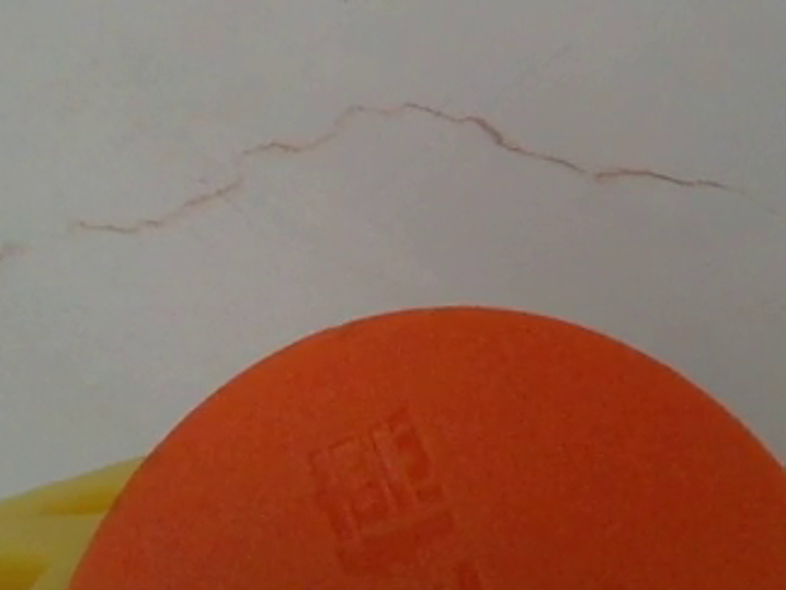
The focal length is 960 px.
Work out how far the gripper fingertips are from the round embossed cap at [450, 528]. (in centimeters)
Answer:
That's about 3.6 cm.
